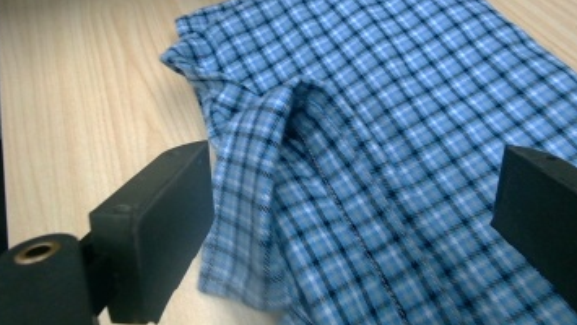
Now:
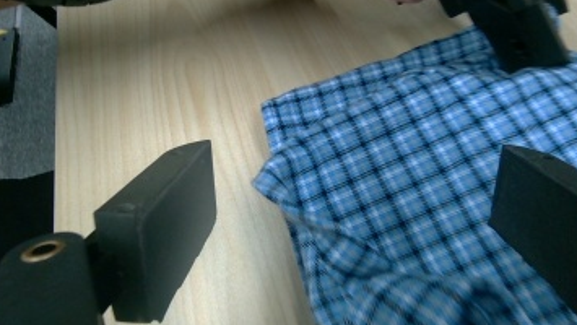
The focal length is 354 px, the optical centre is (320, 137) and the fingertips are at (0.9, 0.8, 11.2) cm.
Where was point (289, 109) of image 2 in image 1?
[198, 20]
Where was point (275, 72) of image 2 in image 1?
[186, 4]
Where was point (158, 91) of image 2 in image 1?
[88, 32]
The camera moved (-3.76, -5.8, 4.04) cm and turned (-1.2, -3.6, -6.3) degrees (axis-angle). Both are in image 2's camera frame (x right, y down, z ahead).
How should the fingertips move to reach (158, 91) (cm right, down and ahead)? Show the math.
Match in image 1: (88, 32)
Lens distortion: small
With the camera's turn undone = (88, 32) rotated by (1.2, 3.6, 6.3) degrees = (130, 5)
Disparity in y = 5 - 91 = -86 px
Pixels from centre = 5 - 137 = -132 px
Depth = (focal length × move down - pixels from centre × move ahead) / disparity = (354 × (-5.8) - (-132) × 4.04) / (-86) = (-2053.2 - (-533.28)) / (-86) = -1519.92 / (-86) = 17.7 cm
Right of the camera = (x - centre x) × depth / focal length = (158 - 320) × 17.7 / 354 = -8.1 cm
Down from the camera = (y - centre y) × depth / focal length = (91 - 137) × 17.7 / 354 = -2.3 cm
From the fingertips = (right, down, depth) - fingertips = (-8.1, -2.3, 17.7) - (0.9, 0.8, 11.2) = (-9.0, -3.1, 6.5) cm
Between the fingers? no
